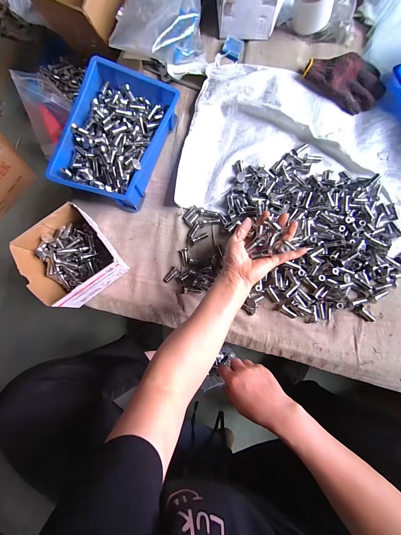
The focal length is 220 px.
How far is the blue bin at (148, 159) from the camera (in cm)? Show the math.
Opposite edges: (141, 73), (92, 193)
Actual span ~ 26.3 cm
Span in pixels = sqrt((141 - 92)**2 + (193 - 73)**2) = 130 px
Distance = focal length * actual span / span in pixels = 220 * 26.3 / 130 = 44.5 cm
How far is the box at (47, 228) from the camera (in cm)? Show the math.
Opposite edges: (36, 223), (93, 297)
Actual span ~ 17.8 cm
Span in pixels = sqrt((93 - 36)**2 + (297 - 223)**2) = 93 px
Distance = focal length * actual span / span in pixels = 220 * 17.8 / 93 = 42.1 cm
